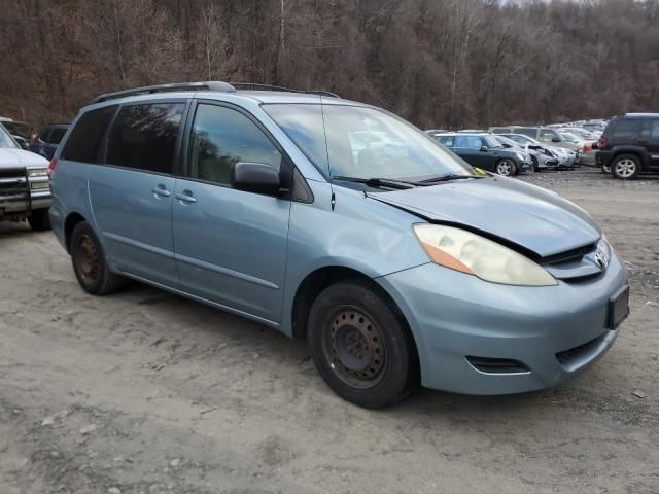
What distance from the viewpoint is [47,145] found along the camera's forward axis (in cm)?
1384

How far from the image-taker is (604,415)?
308 centimetres

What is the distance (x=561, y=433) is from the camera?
2.92 metres

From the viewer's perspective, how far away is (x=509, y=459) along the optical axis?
107 inches

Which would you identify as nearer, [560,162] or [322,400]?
[322,400]

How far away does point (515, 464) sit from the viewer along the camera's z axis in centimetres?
267

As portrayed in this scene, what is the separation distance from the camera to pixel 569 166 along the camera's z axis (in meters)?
22.3

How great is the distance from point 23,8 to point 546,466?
32736mm

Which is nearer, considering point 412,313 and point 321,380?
point 412,313

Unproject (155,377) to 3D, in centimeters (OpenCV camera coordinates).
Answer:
(-113, 85, 357)

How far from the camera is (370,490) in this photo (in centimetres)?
249

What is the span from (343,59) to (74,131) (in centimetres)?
4386

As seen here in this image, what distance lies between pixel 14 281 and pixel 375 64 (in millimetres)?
53485

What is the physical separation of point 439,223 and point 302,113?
1384 mm

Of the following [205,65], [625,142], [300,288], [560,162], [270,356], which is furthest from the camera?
[205,65]

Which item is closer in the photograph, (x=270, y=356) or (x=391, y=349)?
(x=391, y=349)

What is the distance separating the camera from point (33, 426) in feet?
9.82

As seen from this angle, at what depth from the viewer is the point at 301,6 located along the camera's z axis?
3975 centimetres

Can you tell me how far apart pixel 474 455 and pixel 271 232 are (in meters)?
1.69

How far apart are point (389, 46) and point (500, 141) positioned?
130 ft

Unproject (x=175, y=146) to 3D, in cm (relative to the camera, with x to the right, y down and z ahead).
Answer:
(-115, -75, 408)

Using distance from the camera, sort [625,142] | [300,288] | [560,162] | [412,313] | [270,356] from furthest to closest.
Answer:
[560,162] > [625,142] > [270,356] > [300,288] > [412,313]

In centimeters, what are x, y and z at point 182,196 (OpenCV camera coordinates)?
(-105, -36, 393)
